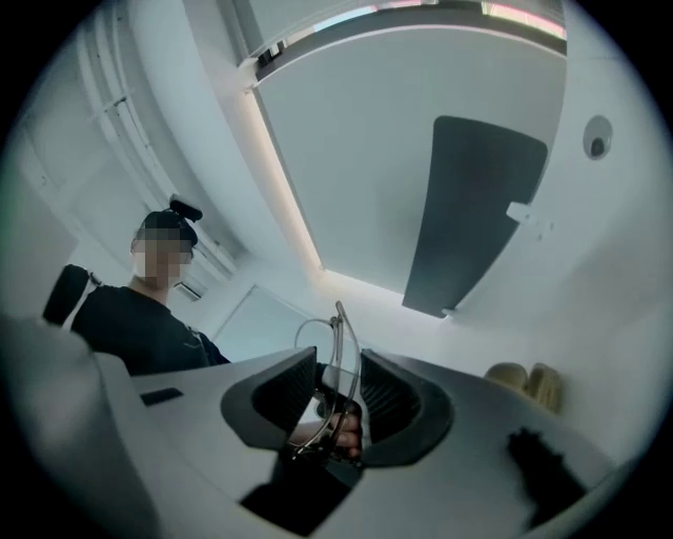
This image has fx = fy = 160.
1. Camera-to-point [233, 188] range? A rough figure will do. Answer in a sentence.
Relative to the camera, point [233, 188] sits at a depth of 0.84m.
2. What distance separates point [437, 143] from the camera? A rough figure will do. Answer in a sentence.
The z-distance from the camera to point [437, 143] is 0.23m.
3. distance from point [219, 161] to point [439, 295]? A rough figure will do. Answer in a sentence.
Point [439, 295] lies at a distance from point [219, 161] of about 1.36m.
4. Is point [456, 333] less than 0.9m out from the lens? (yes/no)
yes
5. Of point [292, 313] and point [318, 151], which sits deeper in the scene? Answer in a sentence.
Checking point [292, 313] against point [318, 151], the farther from the camera turns out to be point [292, 313].
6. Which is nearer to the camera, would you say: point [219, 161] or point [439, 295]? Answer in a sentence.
For point [219, 161] versus point [439, 295], closer to the camera is point [439, 295].
